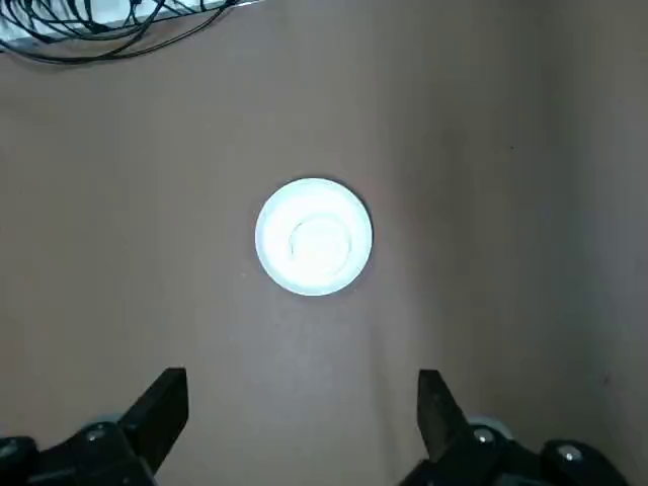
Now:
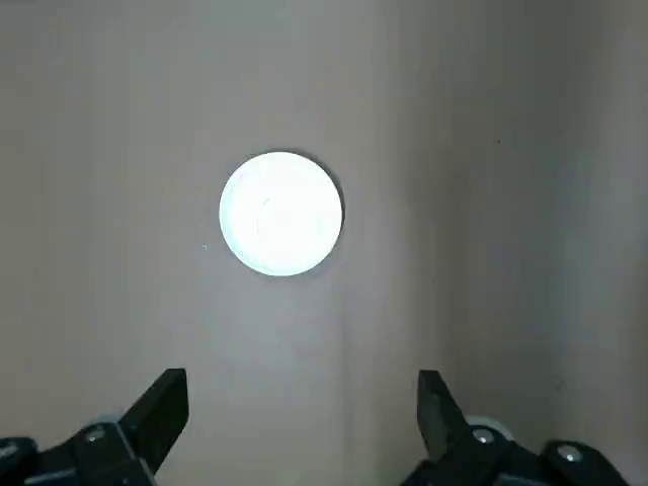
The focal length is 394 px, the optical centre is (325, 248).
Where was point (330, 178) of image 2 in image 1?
[358, 199]
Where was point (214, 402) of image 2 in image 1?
[255, 424]
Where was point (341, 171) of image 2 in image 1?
[367, 192]
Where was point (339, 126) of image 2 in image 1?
[363, 151]
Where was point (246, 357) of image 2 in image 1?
[286, 378]
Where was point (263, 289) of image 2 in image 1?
[299, 309]
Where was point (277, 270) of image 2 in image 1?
[311, 290]
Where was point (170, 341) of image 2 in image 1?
[211, 366]
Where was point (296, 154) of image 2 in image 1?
[324, 179]
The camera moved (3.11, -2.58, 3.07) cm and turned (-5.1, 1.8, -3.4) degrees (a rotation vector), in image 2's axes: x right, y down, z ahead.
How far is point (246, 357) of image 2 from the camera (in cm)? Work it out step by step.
Match in image 1: (286, 378)
Lens distortion: small
With the camera's turn undone = (286, 378) rotated by (5.1, -1.8, 3.4) degrees = (268, 338)
Parallax in x = 268 - 246 = 22 px
Pixels from centre = 268 - 325 = -57 px
Depth = (focal length · move right - pixels from centre · move ahead) / parallax = (394 · 3.11 - (-57) · 3.07) / 22 = (1225.34 - (-174.99)) / 22 = 1400.33 / 22 = 63.7 cm
